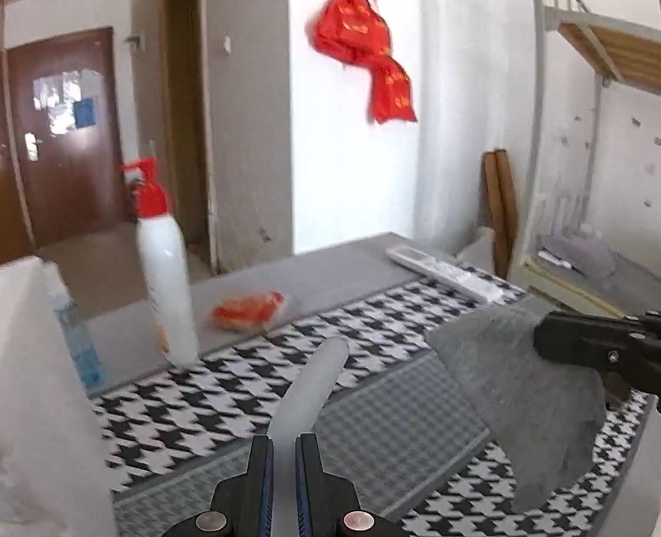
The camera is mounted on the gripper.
Input: Which of point x=439, y=501 or point x=533, y=326 is the shorter distance from the camera?
A. point x=439, y=501
B. point x=533, y=326
Output: B.
Input: Which of point x=128, y=500 or point x=406, y=269 is the shorter distance from the camera?
A. point x=128, y=500
B. point x=406, y=269
Output: A.
Input: Which of point x=348, y=303 or point x=309, y=274 is the shorter distance from the camera?
A. point x=309, y=274
B. point x=348, y=303
Output: B.
